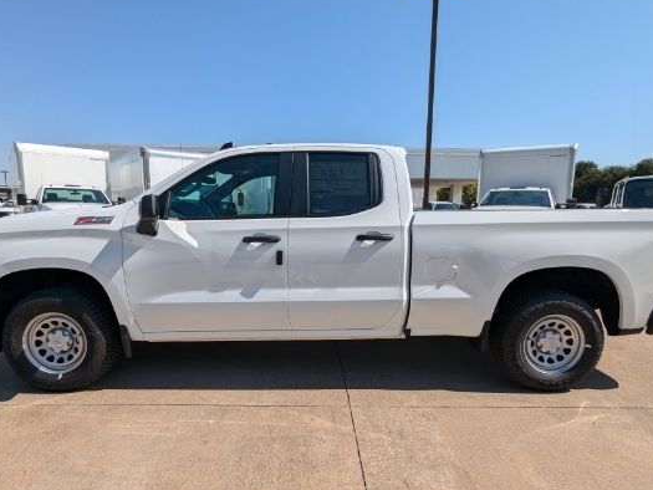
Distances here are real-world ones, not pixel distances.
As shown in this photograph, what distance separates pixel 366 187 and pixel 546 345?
1.93 m

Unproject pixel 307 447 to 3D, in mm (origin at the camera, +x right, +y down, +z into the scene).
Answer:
(-118, 1260, 2801)

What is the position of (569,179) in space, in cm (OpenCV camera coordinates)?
(773, -207, 1499)

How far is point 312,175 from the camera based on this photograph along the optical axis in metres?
3.64

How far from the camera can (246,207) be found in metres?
3.56

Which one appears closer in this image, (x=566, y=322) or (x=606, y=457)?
(x=606, y=457)

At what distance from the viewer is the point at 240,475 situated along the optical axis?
250 cm

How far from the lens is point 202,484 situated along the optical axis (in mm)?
2425

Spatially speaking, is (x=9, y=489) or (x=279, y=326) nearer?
(x=9, y=489)

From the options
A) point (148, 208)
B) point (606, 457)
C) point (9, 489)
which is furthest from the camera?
point (148, 208)

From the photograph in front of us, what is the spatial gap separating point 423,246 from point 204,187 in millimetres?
1767

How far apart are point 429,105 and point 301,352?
857 centimetres

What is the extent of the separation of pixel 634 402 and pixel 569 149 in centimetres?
1302

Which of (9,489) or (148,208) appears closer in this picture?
(9,489)

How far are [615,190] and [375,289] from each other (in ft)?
35.4

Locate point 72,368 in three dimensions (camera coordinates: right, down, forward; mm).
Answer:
(-2005, 978, 3510)

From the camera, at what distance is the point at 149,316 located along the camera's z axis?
3473 mm

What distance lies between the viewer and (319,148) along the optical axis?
3703mm

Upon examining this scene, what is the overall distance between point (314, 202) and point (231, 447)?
1849 mm

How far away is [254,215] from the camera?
11.6ft

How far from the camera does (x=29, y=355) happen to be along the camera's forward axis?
350cm

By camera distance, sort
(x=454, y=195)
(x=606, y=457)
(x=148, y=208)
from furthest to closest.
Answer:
(x=454, y=195) > (x=148, y=208) > (x=606, y=457)

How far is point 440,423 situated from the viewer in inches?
123
